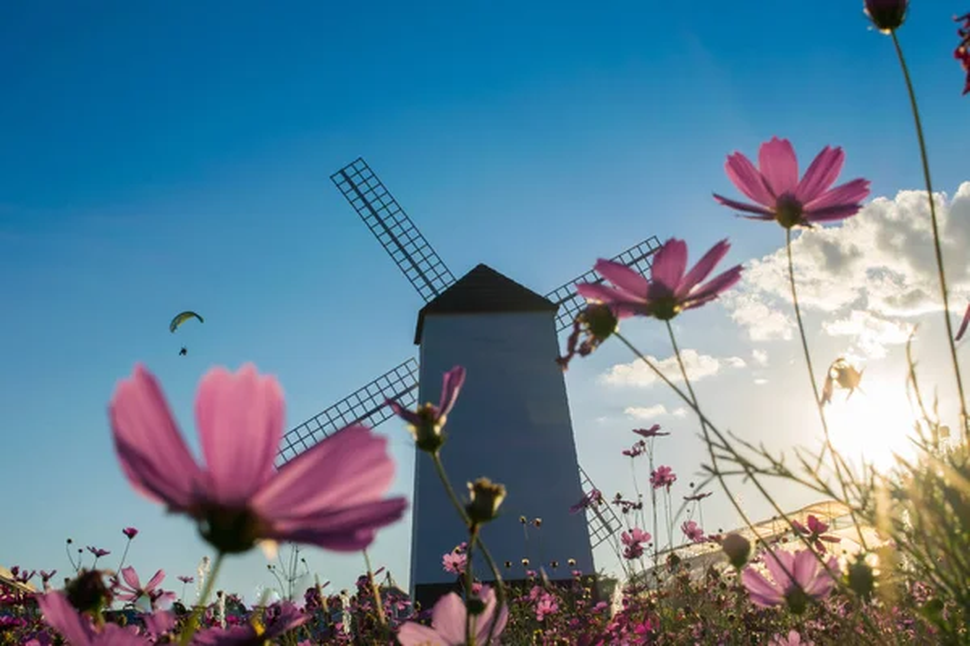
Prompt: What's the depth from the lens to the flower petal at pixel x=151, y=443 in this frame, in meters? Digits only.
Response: 0.289

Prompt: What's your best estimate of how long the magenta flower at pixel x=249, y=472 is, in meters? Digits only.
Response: 0.076

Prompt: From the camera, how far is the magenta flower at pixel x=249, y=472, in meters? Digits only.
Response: 0.298

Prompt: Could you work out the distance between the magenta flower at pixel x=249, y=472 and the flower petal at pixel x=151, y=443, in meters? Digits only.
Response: 0.025

